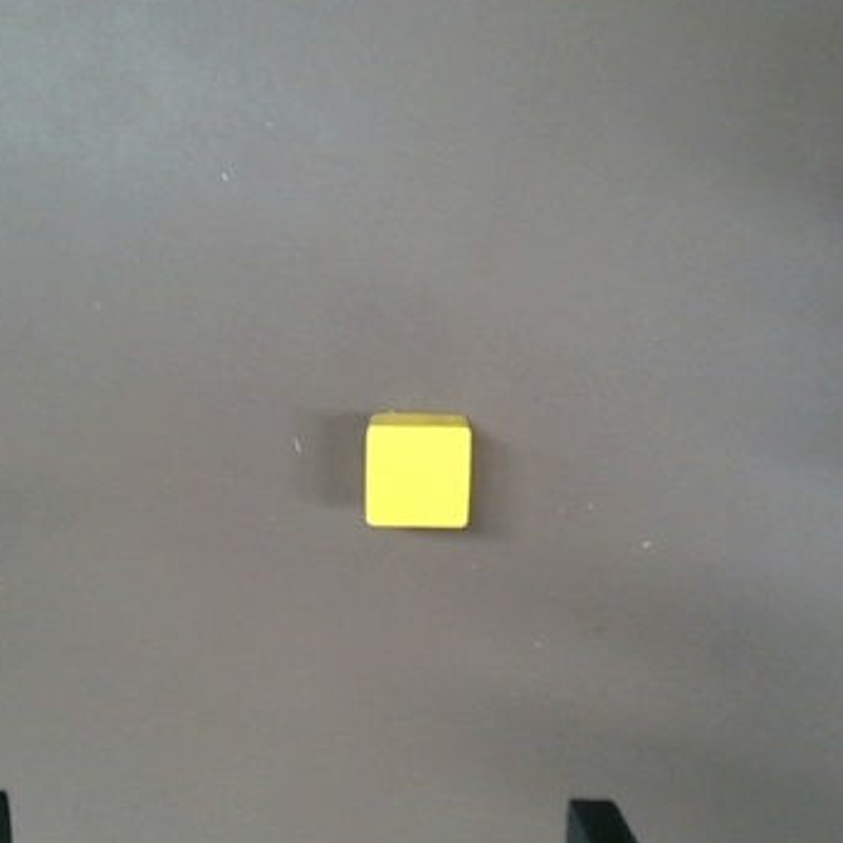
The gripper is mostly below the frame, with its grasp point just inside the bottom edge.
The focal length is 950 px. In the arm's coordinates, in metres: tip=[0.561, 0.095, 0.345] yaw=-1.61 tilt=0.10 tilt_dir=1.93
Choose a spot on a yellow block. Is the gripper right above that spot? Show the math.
Yellow block: at (416, 450)
Going straight down, the gripper lands at: (392, 502)
Error right in the picture ≈ 0.012 m
Error up in the picture ≈ 0.025 m
Picture right, in the arm's axes = (cos(yaw), sin(yaw)) = (cos(-1.61), sin(-1.61)) = (-0.039, -0.999)
Picture up, in the arm's axes = (-sin(yaw), cos(yaw)) = (0.999, -0.039)
Move = error right * picture right + error up * picture up = 0.012 * (-0.039, -0.999) + 0.025 * (0.999, -0.039) = (0.025, -0.013) m
Target = tip + move = (0.561, 0.095) + (0.025, -0.013) = (0.586, 0.082) m
Length of the move = sqrt(0.025^2 + (-0.013)^2) = 0.028 m
Lined up (within 0.02 m)? 0.028 >= 0.02, so no
